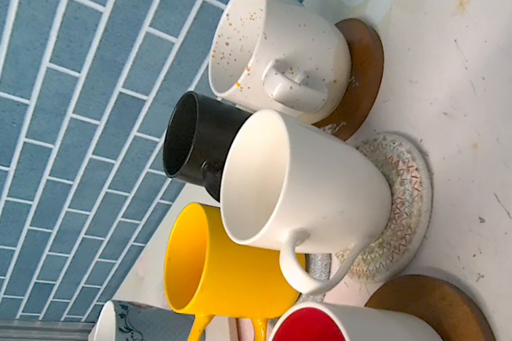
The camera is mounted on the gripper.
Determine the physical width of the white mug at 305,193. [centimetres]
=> 11.4 centimetres.
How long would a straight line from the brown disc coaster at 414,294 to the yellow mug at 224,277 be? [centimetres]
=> 13.8 centimetres.
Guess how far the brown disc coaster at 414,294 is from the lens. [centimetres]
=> 29.4 centimetres.
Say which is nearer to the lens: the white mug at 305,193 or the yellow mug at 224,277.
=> The white mug.
